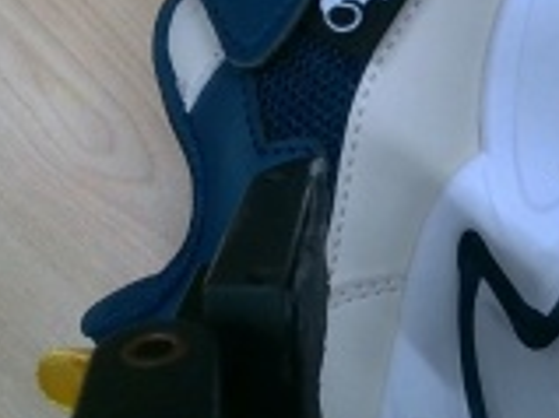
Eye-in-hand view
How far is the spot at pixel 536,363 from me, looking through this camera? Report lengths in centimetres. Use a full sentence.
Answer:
From the viewpoint of this photo, the spot at pixel 536,363 is 11.9 centimetres away.
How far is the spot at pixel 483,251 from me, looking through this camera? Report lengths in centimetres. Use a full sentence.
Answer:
From the viewpoint of this photo, the spot at pixel 483,251 is 12.4 centimetres away.
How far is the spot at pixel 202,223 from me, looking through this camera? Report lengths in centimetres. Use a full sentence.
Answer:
From the viewpoint of this photo, the spot at pixel 202,223 is 14.1 centimetres away.
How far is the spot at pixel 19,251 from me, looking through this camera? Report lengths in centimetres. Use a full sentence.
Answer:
From the viewpoint of this photo, the spot at pixel 19,251 is 21.9 centimetres away.
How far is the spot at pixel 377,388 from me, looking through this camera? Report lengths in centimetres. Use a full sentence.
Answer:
From the viewpoint of this photo, the spot at pixel 377,388 is 13.3 centimetres away.
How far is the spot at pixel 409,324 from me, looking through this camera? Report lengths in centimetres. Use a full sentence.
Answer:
From the viewpoint of this photo, the spot at pixel 409,324 is 12.9 centimetres away.
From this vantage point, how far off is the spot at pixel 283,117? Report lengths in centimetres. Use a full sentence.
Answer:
Relative to the camera, the spot at pixel 283,117 sits at a depth of 13.2 centimetres.
